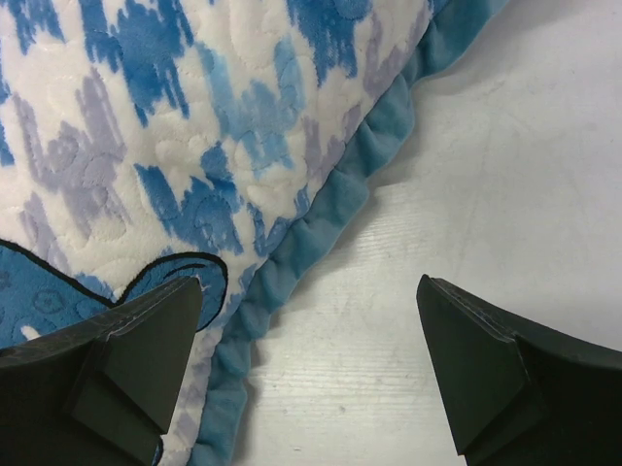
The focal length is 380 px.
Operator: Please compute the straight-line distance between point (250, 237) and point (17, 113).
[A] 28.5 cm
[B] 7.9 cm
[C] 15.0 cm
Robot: [C] 15.0 cm
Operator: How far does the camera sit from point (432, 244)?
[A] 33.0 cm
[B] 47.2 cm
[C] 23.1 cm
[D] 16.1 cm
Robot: [A] 33.0 cm
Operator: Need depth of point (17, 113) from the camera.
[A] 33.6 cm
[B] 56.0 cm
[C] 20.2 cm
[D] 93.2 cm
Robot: [C] 20.2 cm
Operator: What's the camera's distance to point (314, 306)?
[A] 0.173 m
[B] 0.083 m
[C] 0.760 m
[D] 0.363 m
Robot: [D] 0.363 m
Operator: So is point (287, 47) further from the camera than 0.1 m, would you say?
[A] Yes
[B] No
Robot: [A] Yes
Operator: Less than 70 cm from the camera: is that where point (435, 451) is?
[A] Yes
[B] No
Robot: [A] Yes
